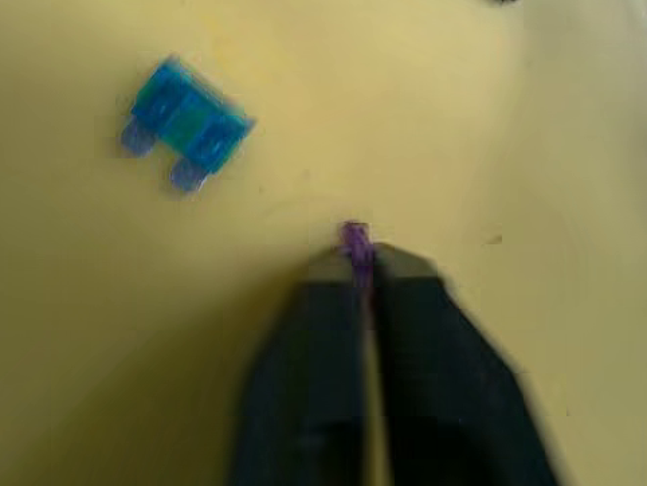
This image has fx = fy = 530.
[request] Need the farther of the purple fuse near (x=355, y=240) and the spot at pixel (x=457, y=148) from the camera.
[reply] I'd go with the spot at pixel (x=457, y=148).
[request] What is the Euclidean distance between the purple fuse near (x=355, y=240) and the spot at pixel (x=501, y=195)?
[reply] 2.3 inches
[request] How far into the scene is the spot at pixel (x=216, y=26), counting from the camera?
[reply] It's 4.2 inches away.
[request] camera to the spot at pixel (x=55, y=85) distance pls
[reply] 3.3 inches or so.
